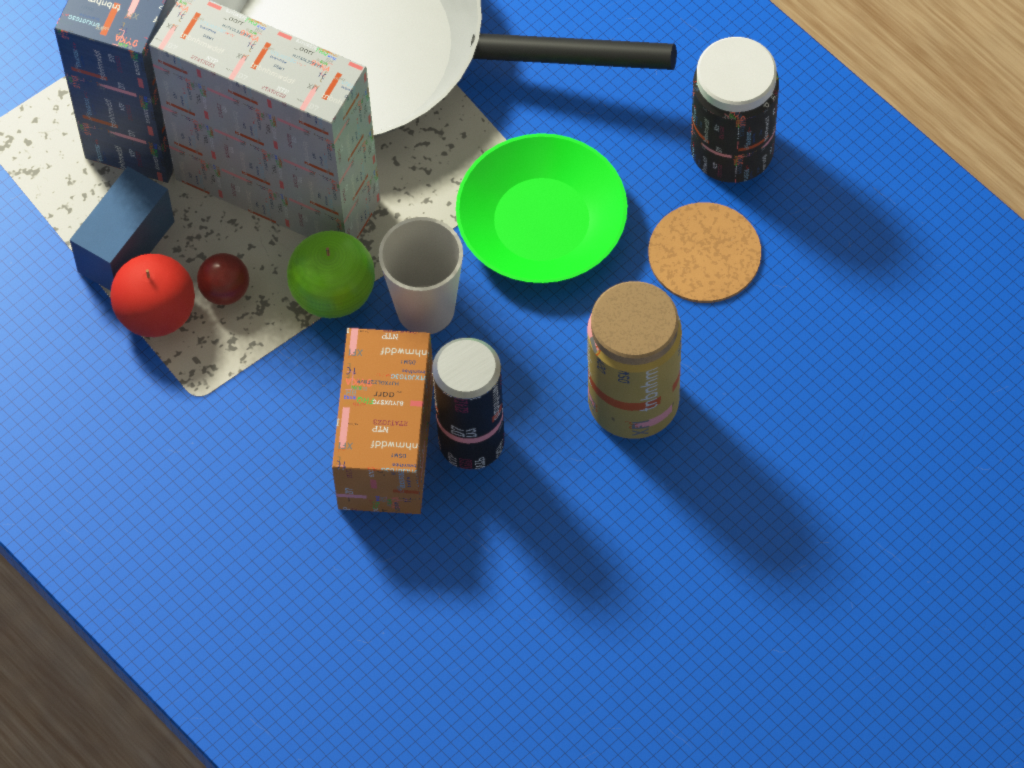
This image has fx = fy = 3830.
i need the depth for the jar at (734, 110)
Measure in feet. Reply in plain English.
Seen from the camera, the jar at (734, 110) lies at a depth of 10.1 feet.
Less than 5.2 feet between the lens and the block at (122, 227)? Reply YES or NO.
NO
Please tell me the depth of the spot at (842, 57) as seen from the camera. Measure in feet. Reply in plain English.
From the viewpoint of this photo, the spot at (842, 57) is 13.2 feet away.
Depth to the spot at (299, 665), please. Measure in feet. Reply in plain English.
The distance between the lens and the spot at (299, 665) is 9.8 feet.
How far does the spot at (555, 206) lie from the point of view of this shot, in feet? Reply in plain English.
The photo places the spot at (555, 206) at a depth of 10.4 feet.
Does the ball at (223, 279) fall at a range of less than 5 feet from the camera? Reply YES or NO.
NO
